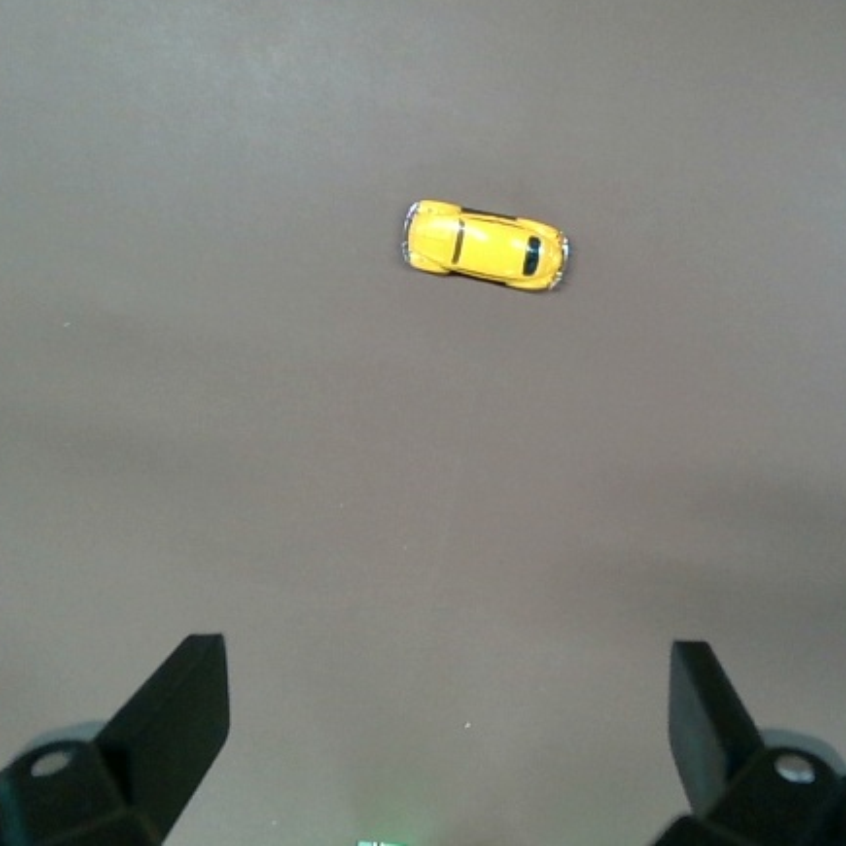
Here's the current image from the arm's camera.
How far laterally do the gripper fingers have to travel to be aligned with the yellow beetle car at (450, 238)?
Something like 2.2 cm to the left.
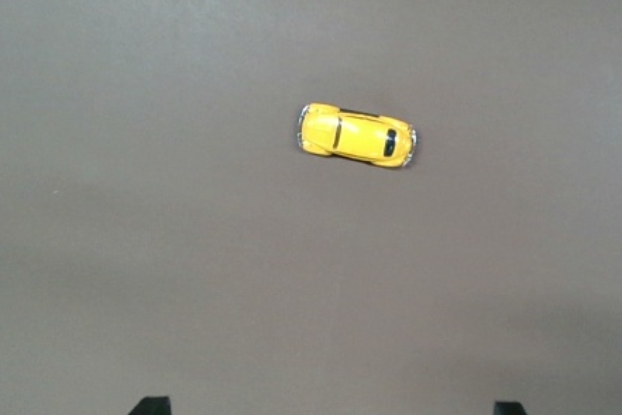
How far laterally do the gripper fingers have to travel to be aligned with the yellow beetle car at (330, 130)?
Something like 2.5 cm to the left.
